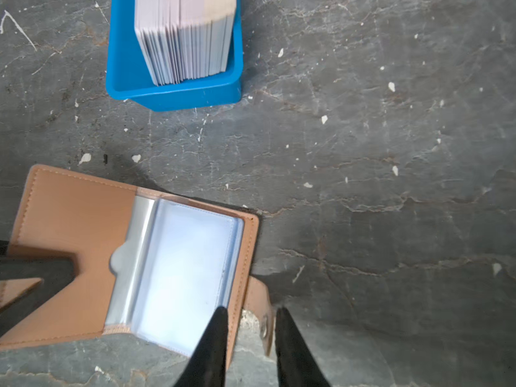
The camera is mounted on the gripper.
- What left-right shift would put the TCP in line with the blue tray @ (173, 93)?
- 5.8 centimeters left, approximately.
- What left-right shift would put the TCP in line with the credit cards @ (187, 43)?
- 4.6 centimeters left, approximately.
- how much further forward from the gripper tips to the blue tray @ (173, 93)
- That'd be 10.2 centimeters.
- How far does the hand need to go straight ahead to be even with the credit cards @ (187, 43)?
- 10.8 centimeters more.
